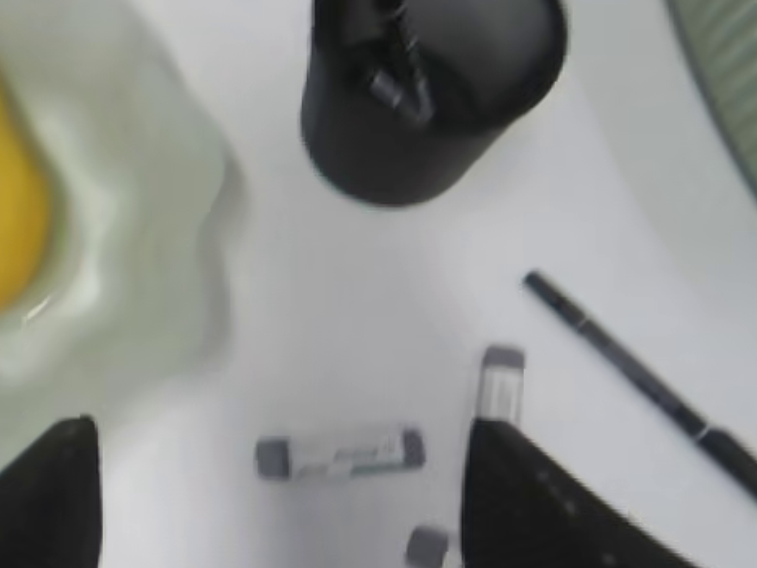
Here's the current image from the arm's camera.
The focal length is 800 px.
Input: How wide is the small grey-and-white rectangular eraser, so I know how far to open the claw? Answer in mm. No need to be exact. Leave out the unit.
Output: 18
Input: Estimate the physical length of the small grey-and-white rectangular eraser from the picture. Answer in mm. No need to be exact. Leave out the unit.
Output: 67
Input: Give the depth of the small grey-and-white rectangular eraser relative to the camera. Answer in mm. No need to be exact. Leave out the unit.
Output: 318
